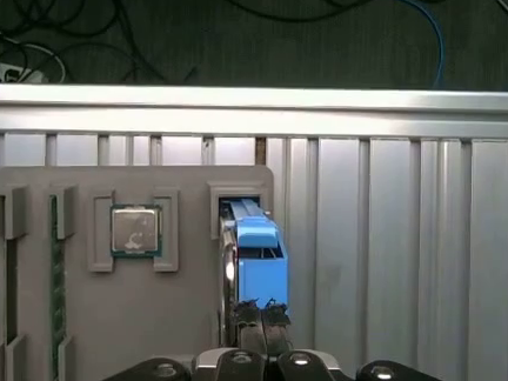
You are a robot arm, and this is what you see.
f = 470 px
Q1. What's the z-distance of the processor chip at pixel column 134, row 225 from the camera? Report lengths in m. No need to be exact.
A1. 0.33

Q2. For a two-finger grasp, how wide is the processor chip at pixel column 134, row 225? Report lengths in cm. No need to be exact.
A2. 3

